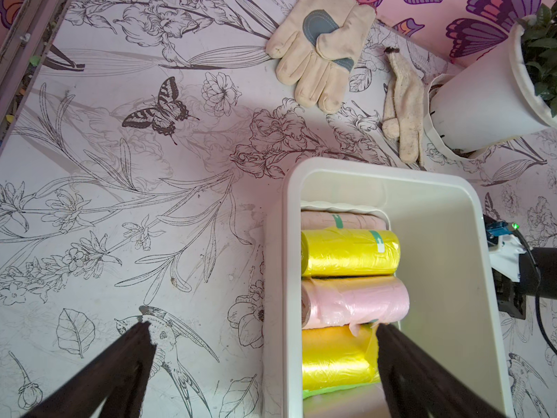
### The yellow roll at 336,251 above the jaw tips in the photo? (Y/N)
Y

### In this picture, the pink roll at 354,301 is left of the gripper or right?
right

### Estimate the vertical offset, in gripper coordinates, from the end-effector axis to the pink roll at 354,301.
down: 10.2 cm

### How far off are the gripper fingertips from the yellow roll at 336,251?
approximately 16.9 cm

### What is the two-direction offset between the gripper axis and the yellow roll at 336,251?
right: 7.4 cm; down: 6.5 cm

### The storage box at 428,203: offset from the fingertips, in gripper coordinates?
right: 18.5 cm; down: 3.1 cm; forward: 17.5 cm

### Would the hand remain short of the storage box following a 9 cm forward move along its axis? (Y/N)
Y

